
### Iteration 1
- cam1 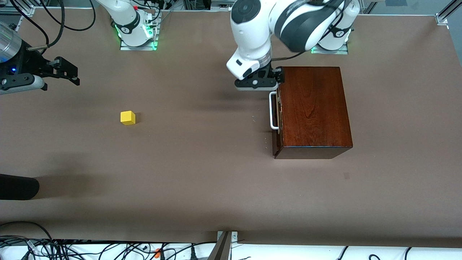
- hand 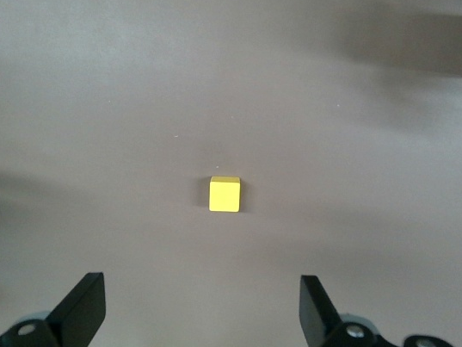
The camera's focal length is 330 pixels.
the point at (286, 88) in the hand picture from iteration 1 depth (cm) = 56.9

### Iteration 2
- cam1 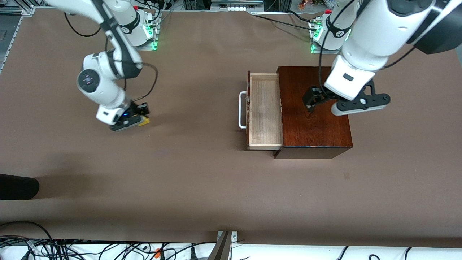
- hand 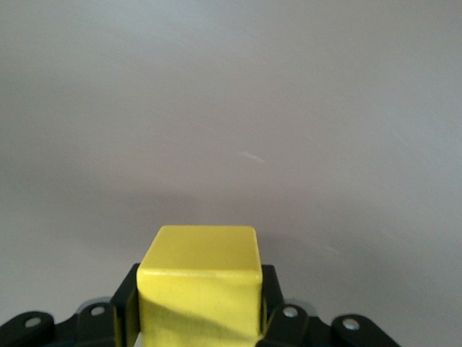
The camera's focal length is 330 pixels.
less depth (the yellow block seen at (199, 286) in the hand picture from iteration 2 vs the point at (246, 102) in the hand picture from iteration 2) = yellow block seen at (199, 286) in the hand picture from iteration 2
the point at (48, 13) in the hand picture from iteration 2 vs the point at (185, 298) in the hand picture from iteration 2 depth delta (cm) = 9.6
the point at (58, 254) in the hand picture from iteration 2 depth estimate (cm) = 26.2
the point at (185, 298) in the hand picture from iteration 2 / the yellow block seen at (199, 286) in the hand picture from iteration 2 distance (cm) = 0.7
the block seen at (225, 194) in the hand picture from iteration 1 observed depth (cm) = 55.4
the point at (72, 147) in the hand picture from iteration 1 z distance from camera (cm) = 59.5
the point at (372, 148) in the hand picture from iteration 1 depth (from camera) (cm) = 58.7
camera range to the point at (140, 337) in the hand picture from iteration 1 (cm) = 67.0
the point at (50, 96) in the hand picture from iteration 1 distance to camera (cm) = 57.7
